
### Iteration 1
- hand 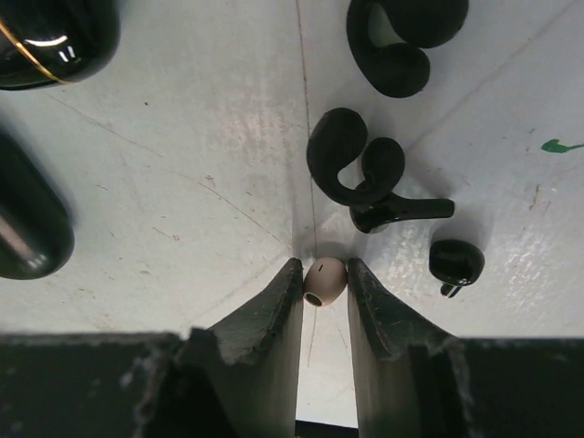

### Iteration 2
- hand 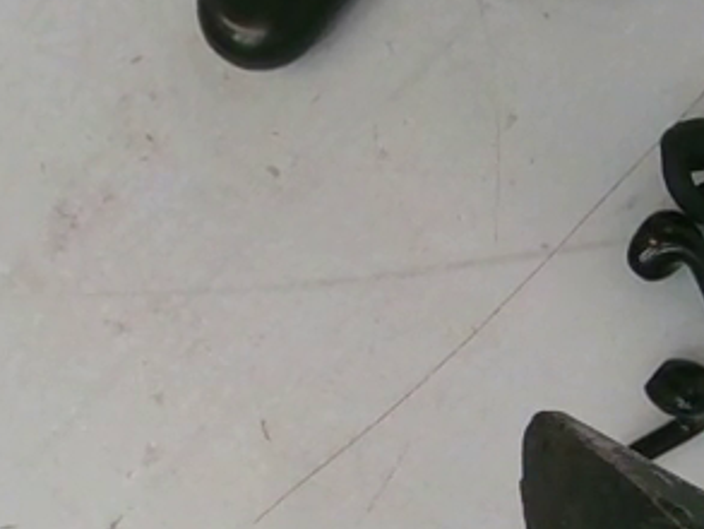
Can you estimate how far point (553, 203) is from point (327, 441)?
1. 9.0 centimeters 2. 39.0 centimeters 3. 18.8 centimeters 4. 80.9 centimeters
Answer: 1. 9.0 centimeters
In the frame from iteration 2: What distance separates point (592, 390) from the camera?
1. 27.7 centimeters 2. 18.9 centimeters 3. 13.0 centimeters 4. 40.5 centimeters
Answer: 1. 27.7 centimeters
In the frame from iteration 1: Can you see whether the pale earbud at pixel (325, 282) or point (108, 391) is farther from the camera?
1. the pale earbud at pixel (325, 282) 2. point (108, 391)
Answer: 1. the pale earbud at pixel (325, 282)
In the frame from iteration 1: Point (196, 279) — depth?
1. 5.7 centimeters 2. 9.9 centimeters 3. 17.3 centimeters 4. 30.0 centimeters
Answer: 3. 17.3 centimeters
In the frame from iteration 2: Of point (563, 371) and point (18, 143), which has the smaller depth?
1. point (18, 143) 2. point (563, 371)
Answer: 2. point (563, 371)
